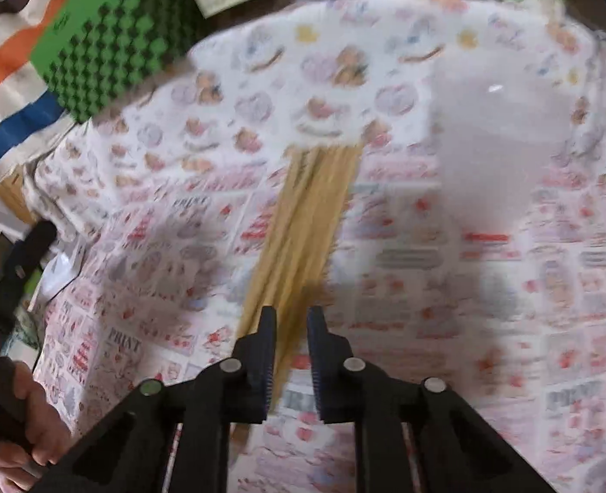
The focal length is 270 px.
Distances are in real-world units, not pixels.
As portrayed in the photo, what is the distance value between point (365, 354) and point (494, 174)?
125 mm

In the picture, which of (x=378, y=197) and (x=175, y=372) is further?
(x=378, y=197)

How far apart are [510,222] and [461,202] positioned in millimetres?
41

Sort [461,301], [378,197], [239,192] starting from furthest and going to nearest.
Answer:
[239,192], [378,197], [461,301]

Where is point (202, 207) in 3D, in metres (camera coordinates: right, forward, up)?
(-0.104, 0.261, 0.040)

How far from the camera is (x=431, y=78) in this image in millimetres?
172

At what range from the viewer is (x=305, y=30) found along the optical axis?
155 mm

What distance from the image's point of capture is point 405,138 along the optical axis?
0.755ft

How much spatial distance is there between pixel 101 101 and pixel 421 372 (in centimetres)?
35.7

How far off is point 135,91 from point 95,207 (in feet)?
0.993

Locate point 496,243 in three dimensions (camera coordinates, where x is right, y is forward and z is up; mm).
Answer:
(138, 152, 2)

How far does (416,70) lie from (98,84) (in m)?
0.297

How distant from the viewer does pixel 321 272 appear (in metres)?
0.179

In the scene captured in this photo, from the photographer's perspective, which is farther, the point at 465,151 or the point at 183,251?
the point at 183,251

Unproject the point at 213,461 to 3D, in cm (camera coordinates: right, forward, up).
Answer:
(-1.9, 4.1, -4.7)

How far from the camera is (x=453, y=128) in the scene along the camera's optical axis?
0.120m

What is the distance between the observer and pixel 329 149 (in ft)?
0.818

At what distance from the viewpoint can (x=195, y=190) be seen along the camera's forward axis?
285 mm

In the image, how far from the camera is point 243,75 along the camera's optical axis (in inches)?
7.65

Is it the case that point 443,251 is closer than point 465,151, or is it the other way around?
point 465,151

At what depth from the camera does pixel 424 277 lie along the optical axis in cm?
15.6

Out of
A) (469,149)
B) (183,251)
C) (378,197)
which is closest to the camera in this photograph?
(469,149)

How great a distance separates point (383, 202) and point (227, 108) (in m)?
0.170
